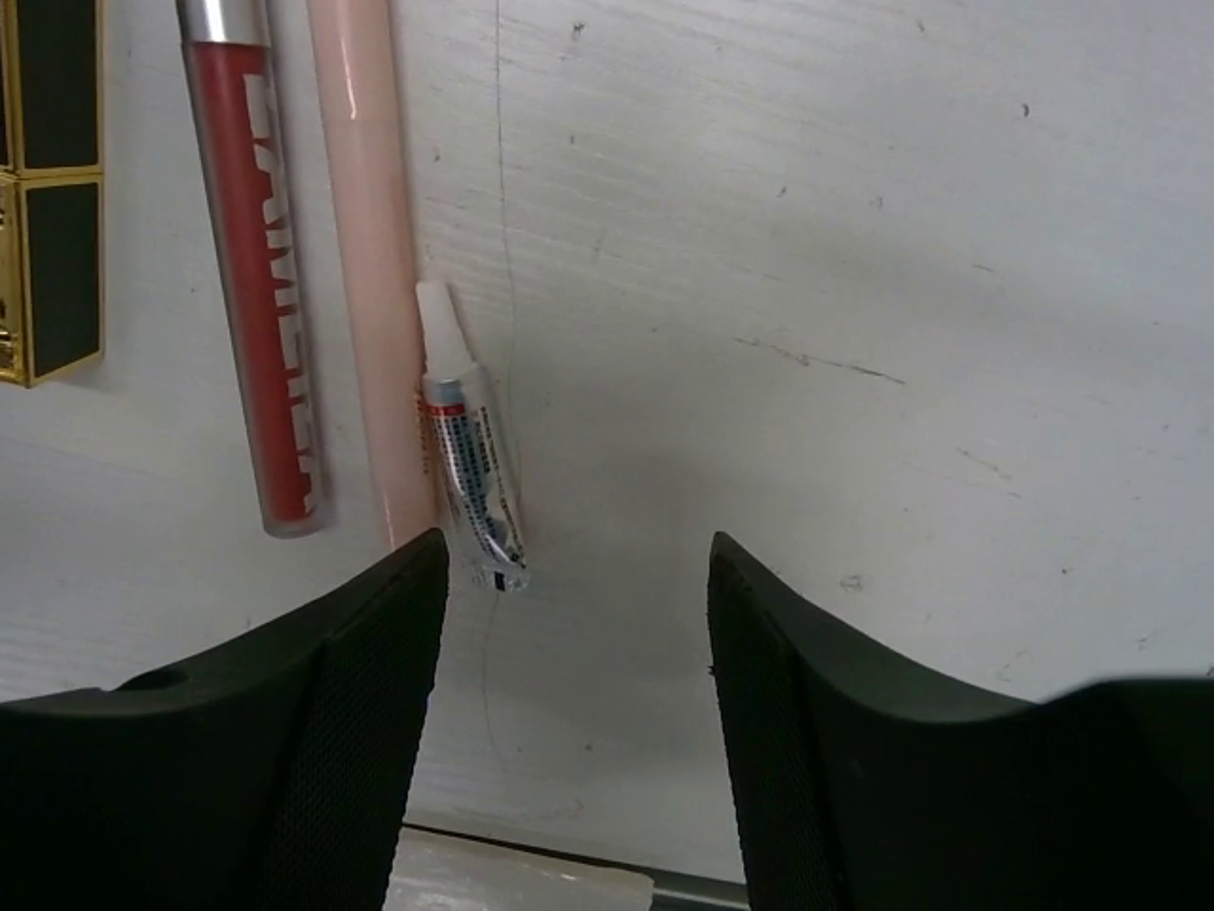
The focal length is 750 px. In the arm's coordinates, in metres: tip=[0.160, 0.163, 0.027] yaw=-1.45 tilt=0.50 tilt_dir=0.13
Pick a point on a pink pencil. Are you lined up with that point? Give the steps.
Pink pencil: at (351, 29)
Spot straight below the gripper: (580, 507)
Error right in the image ≈ -0.039 m
Error up in the image ≈ 0.093 m
Image right, in the arm's axes = (cos(yaw), sin(yaw)) = (cos(-1.45), sin(-1.45)) = (0.121, -0.993)
Image up, in the arm's axes = (-sin(yaw), cos(yaw)) = (0.993, 0.121)
Move = error right · image right + error up · image up = -0.039 · (0.121, -0.993) + 0.093 · (0.993, 0.121) = (0.088, 0.050) m
Target = tip + move = (0.160, 0.163) + (0.088, 0.050) = (0.248, 0.213) m
Length of the move = √(0.088² + 0.050²) = 0.101 m
Lined up (within 0.02 m)? 0.101 ≥ 0.02, so no
